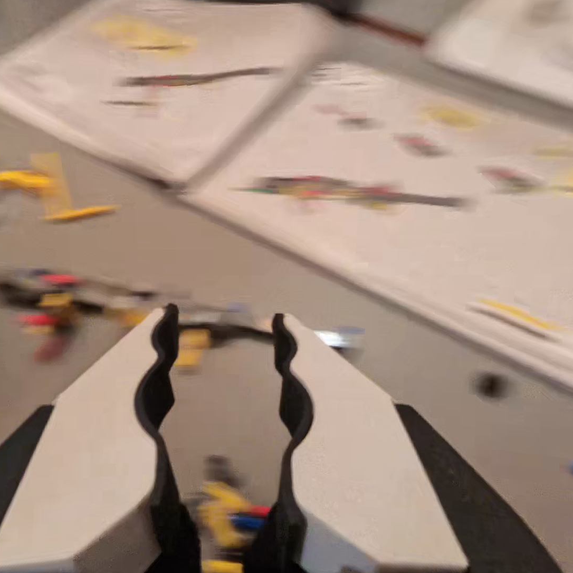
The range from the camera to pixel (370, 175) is 12.6 in.
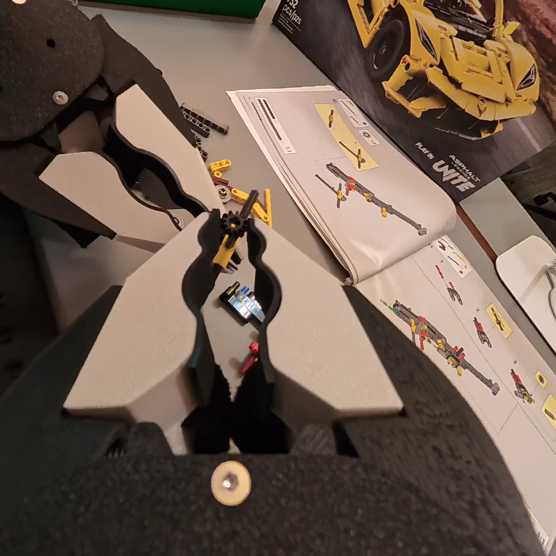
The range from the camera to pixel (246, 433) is 9.4 in.
